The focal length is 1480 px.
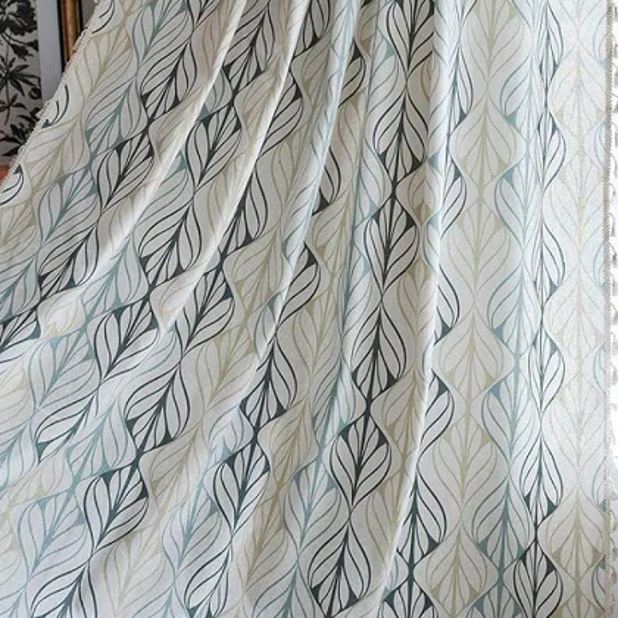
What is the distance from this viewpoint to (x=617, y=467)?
267cm

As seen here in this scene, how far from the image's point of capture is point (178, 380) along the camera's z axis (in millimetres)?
2596

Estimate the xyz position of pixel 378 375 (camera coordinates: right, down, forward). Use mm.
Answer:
(120, 115, 2569)

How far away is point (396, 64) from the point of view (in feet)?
8.51

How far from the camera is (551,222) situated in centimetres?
262

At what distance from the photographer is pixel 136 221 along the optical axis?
8.51 ft

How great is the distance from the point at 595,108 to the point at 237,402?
81 cm

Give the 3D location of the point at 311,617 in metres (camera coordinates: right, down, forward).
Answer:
(0.00, 0.53, 2.56)

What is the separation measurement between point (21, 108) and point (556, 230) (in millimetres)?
1633

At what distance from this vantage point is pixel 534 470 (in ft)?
8.56

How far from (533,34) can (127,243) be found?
80 centimetres

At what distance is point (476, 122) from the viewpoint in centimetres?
258

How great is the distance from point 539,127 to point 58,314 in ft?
2.95

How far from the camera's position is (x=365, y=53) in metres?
2.61

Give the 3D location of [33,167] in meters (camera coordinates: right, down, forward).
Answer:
(-0.51, -0.26, 2.72)

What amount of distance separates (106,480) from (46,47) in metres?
1.55

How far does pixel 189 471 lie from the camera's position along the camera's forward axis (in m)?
2.53

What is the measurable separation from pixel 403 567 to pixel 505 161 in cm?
72
